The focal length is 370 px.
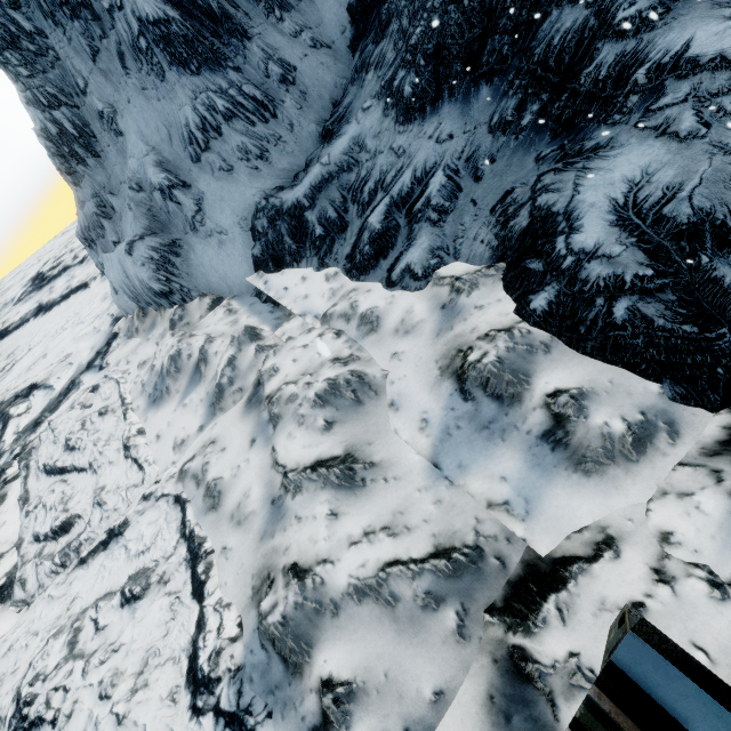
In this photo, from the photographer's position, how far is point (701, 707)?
183 centimetres

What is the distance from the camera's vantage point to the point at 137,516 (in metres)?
8.54

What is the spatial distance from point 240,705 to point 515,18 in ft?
43.7

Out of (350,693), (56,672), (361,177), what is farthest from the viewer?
(361,177)

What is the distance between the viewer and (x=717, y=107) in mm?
4977

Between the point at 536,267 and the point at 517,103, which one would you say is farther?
the point at 517,103

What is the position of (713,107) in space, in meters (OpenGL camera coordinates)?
(4.76, 3.53, -5.00)

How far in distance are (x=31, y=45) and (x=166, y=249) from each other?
8429 millimetres

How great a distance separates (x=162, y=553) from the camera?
7.75 m

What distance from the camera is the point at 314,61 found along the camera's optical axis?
42.0 ft

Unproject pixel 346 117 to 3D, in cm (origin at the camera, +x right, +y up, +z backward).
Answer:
(-61, 799, -1175)

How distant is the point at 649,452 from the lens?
193 inches

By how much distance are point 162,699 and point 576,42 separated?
1332 cm

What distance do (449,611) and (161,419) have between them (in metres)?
9.03

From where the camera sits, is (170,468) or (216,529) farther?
(170,468)

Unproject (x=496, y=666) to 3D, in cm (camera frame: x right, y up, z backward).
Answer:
(157, -362, -439)

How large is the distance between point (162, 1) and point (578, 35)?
12049 millimetres

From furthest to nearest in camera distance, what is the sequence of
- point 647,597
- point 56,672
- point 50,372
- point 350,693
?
point 50,372 > point 56,672 > point 350,693 > point 647,597

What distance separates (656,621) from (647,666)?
8.58 feet

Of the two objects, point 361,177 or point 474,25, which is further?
point 361,177

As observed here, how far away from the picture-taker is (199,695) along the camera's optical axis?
5750 mm

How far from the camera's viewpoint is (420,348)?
735 cm

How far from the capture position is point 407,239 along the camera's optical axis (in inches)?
343
